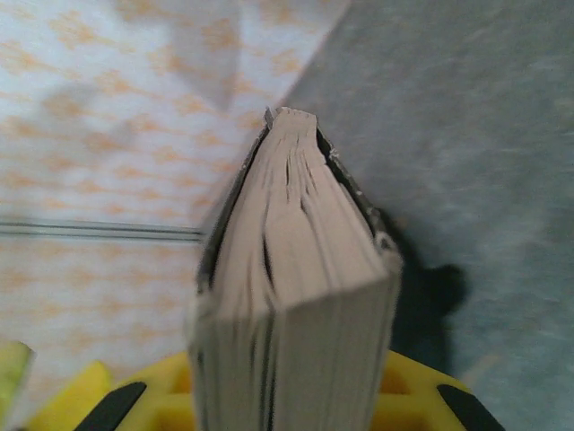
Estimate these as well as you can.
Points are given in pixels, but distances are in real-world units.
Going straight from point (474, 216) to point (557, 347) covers 5 inches.
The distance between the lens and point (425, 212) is 16 inches.
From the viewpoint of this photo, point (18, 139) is 24 inches away.
